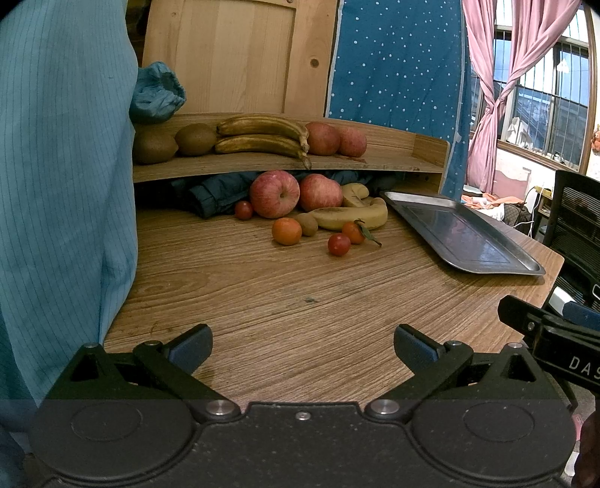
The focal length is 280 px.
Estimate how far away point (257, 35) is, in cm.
37.5
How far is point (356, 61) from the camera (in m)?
0.48
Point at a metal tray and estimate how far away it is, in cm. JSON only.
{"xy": [463, 239], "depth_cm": 38.9}
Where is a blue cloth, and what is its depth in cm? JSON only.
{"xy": [401, 56], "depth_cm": 51.2}
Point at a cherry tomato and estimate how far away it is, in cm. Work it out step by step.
Location: (338, 244)
Opposite edges: (327, 244), (350, 244)
Size in the image = 350 - 327 = 23 px
Physical size ~ 2.4 cm
Distance from the camera = focal length * physical size / size in the image = 280 * 2.4 / 23 = 29.2 cm
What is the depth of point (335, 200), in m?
0.38
